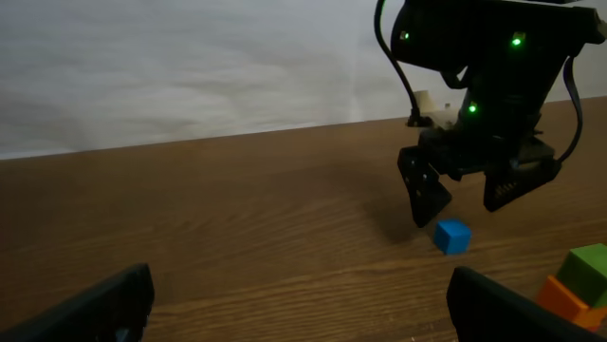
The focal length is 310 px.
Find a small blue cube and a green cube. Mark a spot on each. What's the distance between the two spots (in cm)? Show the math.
Small blue cube: at (451, 237), depth ~ 32.5 cm
Green cube: at (591, 271), depth ~ 20.5 cm
Gap across the image ~ 3.3 cm
Depth gap = 32.5 - 20.5 = 12.0 cm
Straight-line distance = sqrt(gap across the image**2 + depth gap**2) = sqrt(3.3**2 + 12.0**2) = 12.4 cm
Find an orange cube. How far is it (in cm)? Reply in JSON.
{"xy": [561, 299], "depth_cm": 22.4}
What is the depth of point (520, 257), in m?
0.329
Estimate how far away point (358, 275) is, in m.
0.314
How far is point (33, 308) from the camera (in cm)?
28.9
